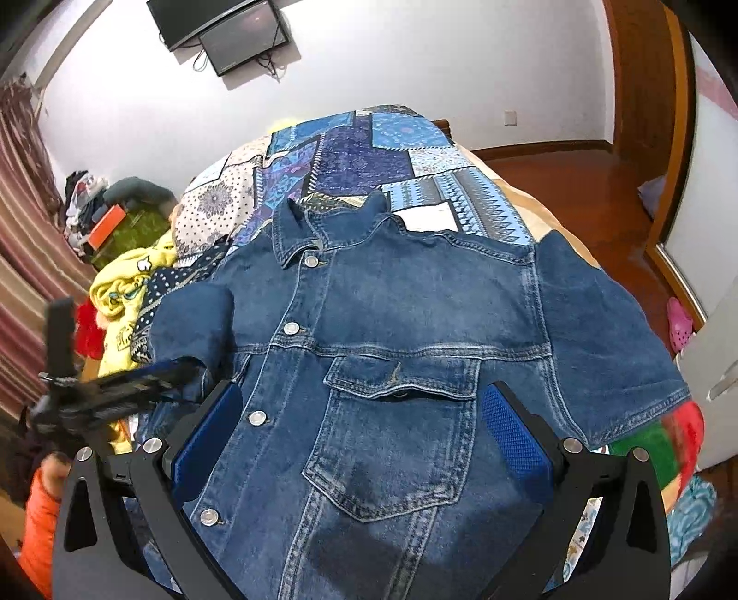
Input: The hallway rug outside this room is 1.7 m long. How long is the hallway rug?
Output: 1.7 m
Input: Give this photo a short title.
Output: Denim Garment Laid Out on a Bed
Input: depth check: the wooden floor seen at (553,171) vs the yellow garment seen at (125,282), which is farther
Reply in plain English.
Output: Between the yellow garment seen at (125,282) and the wooden floor seen at (553,171), the one that lies farther from the camera is the wooden floor.
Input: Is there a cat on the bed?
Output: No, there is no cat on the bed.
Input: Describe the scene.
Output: A blue denim garment with metal buttons is spread out on a bed with a patchwork cover, with gripper jaws in the foreground. Clothes are piled to the left near a striped curtain, and another gripper-like device is held by someone in an orange sleeve. Behind the bed are a white wall with a mounted screen and a reddish-brown floor by a doorway.
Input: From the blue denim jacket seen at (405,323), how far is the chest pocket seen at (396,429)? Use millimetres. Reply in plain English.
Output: The Euclidean distance from the blue denim jacket seen at (405,323) to the chest pocket seen at (396,429) measures 110 millimetres.
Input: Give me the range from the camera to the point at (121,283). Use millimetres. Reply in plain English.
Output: The point at (121,283) sits 511 millimetres from the camera.
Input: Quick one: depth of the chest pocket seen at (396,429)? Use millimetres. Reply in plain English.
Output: In camera coordinates, the chest pocket seen at (396,429) has a depth of 199 millimetres.
